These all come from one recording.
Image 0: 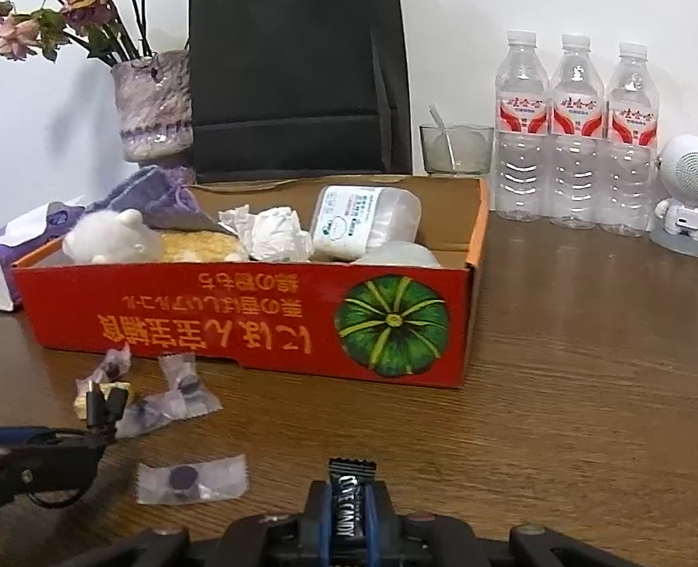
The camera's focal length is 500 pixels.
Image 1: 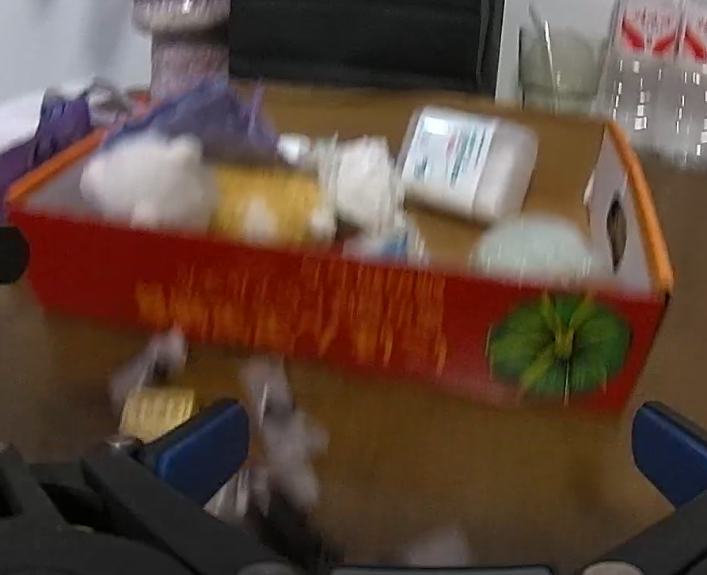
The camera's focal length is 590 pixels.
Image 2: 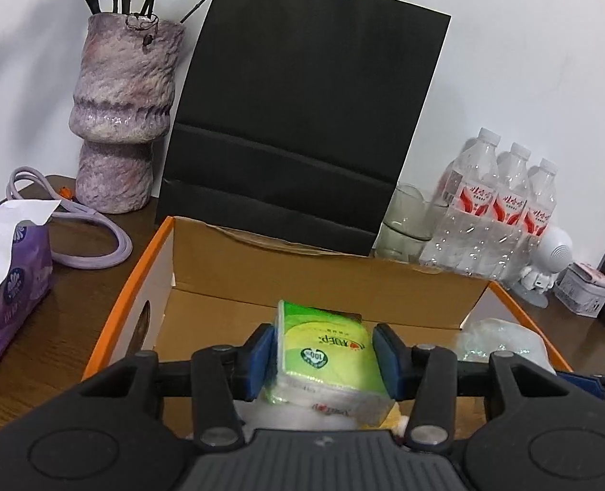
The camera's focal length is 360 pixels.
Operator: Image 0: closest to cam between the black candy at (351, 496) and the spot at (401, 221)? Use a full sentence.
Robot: Out of the black candy at (351, 496) and the spot at (401, 221), closest to the camera is the black candy at (351, 496).
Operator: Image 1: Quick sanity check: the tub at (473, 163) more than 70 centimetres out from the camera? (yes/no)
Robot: no
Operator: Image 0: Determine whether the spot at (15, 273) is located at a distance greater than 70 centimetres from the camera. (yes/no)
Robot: no
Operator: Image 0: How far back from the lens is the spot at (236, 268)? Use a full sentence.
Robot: The image puts the spot at (236, 268) at a depth of 26.4 centimetres.
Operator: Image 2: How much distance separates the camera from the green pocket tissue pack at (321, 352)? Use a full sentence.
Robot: The green pocket tissue pack at (321, 352) is at a depth of 13.8 centimetres.
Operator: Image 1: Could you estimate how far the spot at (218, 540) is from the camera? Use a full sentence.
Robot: In camera coordinates, the spot at (218, 540) has a depth of 6.6 centimetres.
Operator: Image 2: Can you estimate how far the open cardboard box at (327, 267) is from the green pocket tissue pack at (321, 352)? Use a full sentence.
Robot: The direct distance between the green pocket tissue pack at (321, 352) and the open cardboard box at (327, 267) works out to 17.9 centimetres.
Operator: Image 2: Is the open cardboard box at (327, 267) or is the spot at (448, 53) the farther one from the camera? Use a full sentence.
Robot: Measured from the camera, the farther of the open cardboard box at (327, 267) and the spot at (448, 53) is the spot at (448, 53).
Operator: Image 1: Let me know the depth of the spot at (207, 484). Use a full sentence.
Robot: Looking through the camera, the spot at (207, 484) is about 11.4 centimetres away.
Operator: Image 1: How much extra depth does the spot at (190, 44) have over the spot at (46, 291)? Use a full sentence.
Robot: Depth-wise, the spot at (190, 44) exceeds the spot at (46, 291) by 27.5 centimetres.
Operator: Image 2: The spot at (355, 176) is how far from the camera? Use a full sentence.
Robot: The spot at (355, 176) lies at roughly 37.8 centimetres from the camera.
